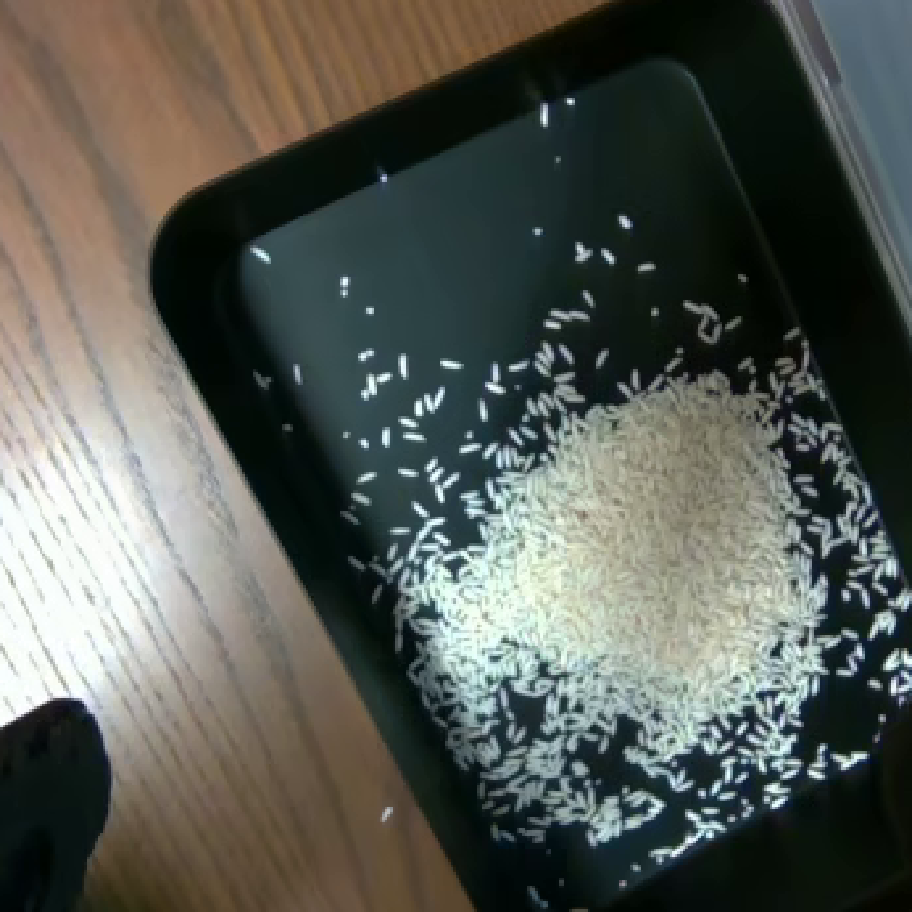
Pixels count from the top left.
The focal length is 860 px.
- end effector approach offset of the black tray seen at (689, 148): 0.211 m
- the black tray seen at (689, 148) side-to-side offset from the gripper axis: Right by 0.063 m
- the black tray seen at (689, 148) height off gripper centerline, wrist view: Up by 0.036 m
